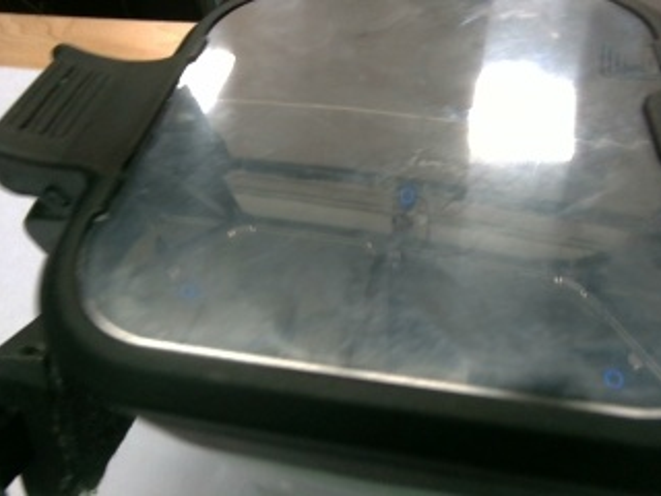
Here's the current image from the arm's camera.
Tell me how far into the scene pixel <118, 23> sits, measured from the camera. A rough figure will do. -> 0.30 meters.
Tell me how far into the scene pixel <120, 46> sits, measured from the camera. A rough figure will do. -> 0.29 meters.
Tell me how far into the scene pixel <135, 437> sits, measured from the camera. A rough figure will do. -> 0.12 meters.
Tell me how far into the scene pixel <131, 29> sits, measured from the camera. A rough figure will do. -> 0.30 meters.
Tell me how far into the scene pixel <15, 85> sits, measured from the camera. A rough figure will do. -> 0.24 meters.
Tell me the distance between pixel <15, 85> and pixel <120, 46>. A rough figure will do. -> 0.07 meters.
